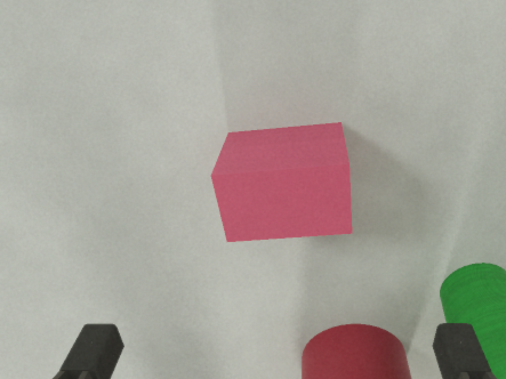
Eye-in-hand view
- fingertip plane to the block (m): 0.067
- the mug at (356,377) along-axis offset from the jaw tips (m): 0.069
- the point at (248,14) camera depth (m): 0.190
